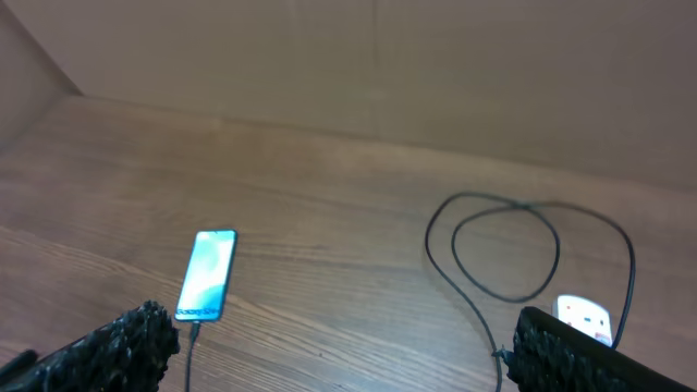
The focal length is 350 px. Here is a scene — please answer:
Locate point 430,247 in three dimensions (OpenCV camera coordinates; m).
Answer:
(0.138, 0.086, 0.572)

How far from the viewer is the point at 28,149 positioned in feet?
2.851

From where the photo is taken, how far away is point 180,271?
0.614 m

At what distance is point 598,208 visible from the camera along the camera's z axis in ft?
1.858

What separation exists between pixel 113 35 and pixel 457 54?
0.694 m

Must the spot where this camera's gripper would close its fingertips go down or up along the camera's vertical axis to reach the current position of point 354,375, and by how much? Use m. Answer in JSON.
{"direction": "down", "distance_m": 0.214}

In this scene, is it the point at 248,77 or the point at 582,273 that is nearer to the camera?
the point at 582,273

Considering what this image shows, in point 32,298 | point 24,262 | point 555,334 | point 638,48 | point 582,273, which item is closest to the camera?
point 555,334

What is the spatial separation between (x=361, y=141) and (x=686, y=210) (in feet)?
1.789

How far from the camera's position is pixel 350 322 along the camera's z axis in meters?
0.525

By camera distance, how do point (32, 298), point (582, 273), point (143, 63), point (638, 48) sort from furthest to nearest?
point (143, 63)
point (32, 298)
point (582, 273)
point (638, 48)

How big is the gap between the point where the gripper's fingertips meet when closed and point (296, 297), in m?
0.487

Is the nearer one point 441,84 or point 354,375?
point 354,375

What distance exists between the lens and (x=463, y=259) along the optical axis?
0.553m

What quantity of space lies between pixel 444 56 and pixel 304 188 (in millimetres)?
335

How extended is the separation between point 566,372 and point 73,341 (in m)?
0.726

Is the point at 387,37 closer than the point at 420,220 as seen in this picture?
Yes

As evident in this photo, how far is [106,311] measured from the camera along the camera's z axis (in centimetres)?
59.2

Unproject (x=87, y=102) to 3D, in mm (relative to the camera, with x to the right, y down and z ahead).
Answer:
(-698, -248, 947)

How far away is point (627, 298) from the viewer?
48.6 cm

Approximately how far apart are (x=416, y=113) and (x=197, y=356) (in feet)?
1.745

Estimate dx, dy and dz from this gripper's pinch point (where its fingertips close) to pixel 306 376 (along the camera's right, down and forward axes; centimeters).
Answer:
(-5.4, 22.0, 39.8)

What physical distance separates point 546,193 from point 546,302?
189mm

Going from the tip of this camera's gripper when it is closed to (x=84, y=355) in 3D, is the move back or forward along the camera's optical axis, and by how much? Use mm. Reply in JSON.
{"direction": "back", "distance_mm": 31}

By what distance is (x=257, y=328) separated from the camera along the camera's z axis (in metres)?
0.539

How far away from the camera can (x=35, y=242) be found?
2.293 feet

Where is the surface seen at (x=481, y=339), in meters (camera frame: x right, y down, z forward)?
(0.189, 0.200, 0.486)
